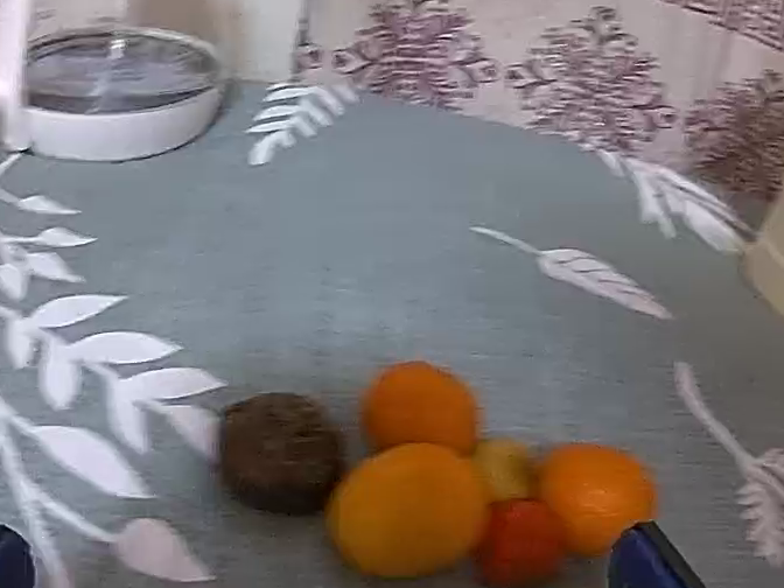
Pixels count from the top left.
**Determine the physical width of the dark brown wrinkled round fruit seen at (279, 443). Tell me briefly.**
3.8 centimeters, roughly.

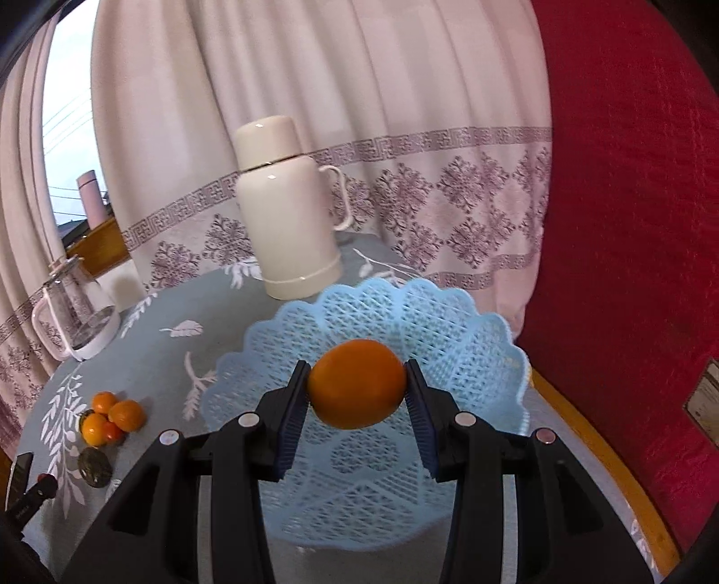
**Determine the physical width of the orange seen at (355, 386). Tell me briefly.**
4.0 centimeters, roughly.

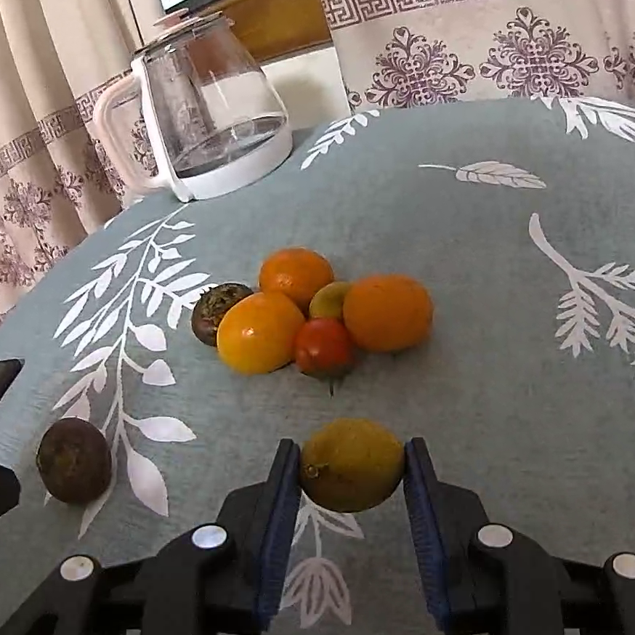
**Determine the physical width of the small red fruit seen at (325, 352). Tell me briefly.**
2.7 centimeters, roughly.

